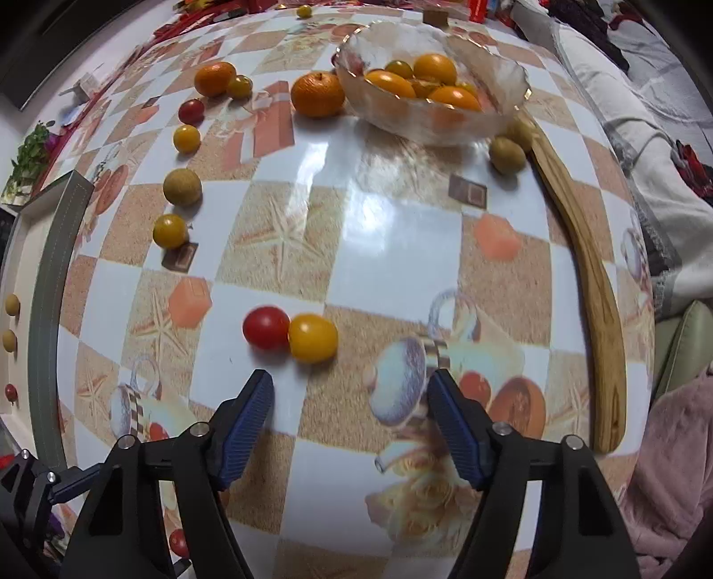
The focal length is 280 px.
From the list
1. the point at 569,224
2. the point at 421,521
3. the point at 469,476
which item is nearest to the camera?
the point at 469,476

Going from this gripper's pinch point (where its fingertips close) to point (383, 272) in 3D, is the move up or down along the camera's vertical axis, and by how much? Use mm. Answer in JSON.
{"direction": "up", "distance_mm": 52}

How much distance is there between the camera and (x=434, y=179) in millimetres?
143

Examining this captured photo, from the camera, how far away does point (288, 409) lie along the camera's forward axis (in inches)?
4.75

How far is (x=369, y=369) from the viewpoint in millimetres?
123

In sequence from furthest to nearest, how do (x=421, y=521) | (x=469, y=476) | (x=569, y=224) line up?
(x=569, y=224)
(x=421, y=521)
(x=469, y=476)

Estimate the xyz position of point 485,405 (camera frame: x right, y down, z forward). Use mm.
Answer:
(67, 50, 117)

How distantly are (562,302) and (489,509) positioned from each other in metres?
0.13

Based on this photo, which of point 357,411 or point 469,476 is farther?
point 357,411

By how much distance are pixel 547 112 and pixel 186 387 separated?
351 mm

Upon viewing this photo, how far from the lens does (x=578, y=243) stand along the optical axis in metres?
0.12

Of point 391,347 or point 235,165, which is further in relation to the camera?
point 235,165

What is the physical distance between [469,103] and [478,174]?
47 mm

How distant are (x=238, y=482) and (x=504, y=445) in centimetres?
12.7

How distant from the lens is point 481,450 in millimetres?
64

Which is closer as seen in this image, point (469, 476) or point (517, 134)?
point (469, 476)

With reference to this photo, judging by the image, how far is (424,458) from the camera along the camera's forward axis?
0.11m

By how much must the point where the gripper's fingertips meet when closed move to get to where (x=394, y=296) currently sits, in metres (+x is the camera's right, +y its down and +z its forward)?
(0.020, -0.040, 0.001)

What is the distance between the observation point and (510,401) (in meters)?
0.12

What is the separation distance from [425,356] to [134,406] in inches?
6.85

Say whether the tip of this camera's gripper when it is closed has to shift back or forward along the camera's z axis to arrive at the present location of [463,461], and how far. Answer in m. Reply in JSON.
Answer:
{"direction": "back", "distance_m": 0.060}

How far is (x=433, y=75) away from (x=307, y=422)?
22.7cm

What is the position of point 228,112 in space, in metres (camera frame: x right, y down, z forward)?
(-0.098, -0.154, 0.165)

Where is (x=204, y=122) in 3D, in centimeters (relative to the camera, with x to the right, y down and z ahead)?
(-11.9, -14.9, 16.5)

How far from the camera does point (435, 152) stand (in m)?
0.15

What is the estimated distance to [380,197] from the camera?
0.464ft

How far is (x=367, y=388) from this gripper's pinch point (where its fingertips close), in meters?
0.01
